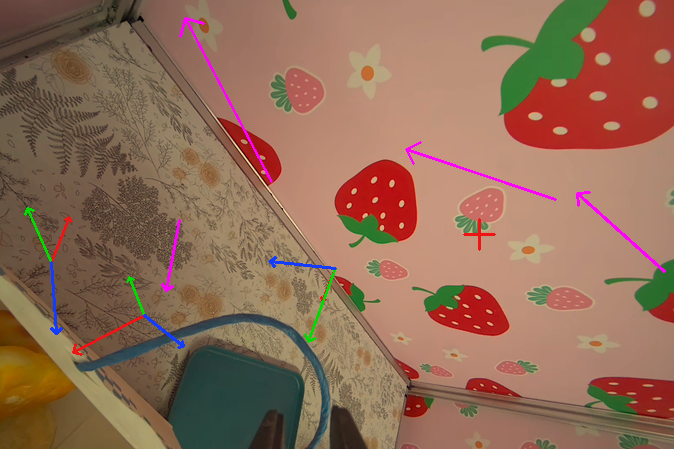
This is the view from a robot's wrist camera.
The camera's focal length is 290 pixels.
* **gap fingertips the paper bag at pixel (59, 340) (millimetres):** 131
